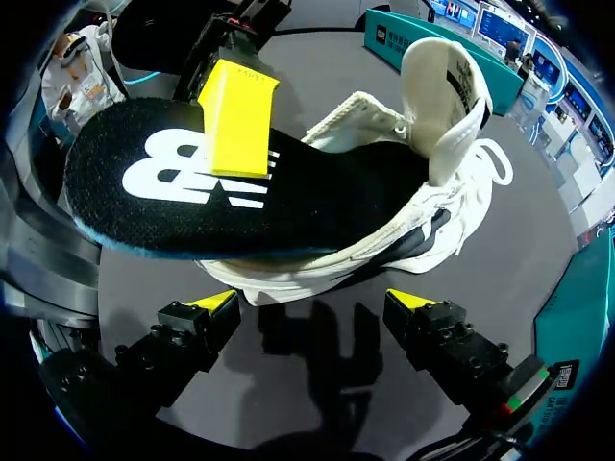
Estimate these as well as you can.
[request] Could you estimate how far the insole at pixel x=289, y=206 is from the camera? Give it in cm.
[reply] Close to 8 cm.
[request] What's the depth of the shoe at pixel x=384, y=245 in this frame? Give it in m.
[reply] Maybe 0.09 m.
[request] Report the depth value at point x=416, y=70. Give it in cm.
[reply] Point x=416, y=70 sits about 7 cm away.
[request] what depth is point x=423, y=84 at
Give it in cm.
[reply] Its depth is about 8 cm.
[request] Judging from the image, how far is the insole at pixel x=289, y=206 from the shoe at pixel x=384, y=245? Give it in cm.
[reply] Approximately 5 cm.
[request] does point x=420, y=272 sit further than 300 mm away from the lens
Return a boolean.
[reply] False
